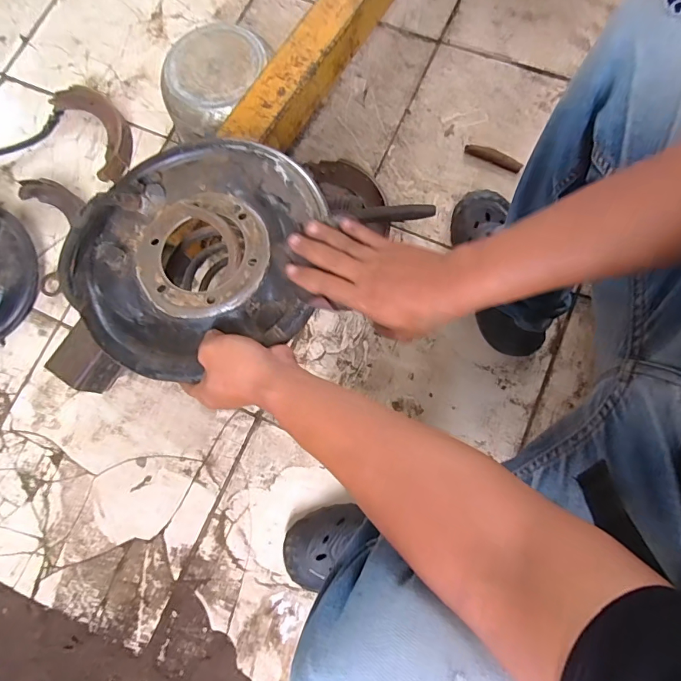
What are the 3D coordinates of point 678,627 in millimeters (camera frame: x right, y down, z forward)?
(133, 113, 168)

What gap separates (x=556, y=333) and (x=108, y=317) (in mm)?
650

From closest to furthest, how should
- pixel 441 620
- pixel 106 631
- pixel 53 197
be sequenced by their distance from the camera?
pixel 441 620
pixel 106 631
pixel 53 197

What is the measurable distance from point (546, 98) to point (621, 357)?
25.74 inches

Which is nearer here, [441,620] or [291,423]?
[441,620]

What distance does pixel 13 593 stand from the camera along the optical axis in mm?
664

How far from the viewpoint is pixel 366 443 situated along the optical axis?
0.289 meters

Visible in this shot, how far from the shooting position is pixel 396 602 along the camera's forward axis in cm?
24.0

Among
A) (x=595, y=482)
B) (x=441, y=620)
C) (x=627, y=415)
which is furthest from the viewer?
(x=627, y=415)

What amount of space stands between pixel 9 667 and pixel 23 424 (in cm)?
36.3

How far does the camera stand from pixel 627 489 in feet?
1.012

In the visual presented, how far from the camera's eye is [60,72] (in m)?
0.862

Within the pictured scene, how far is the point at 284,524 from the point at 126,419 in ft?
1.037

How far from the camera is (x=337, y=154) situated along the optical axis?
80.2 cm

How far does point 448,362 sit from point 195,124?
0.579m

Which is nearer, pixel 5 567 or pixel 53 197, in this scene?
pixel 5 567

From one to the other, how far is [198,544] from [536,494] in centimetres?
58.6

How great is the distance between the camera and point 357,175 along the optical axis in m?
0.753

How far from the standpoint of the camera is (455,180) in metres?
0.776

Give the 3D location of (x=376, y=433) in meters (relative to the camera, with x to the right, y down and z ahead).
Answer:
(0.025, 0.064, 0.292)

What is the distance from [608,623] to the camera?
0.178 meters

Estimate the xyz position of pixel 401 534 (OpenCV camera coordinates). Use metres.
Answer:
(0.037, 0.118, 0.259)

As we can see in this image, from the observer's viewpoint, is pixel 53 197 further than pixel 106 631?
Yes
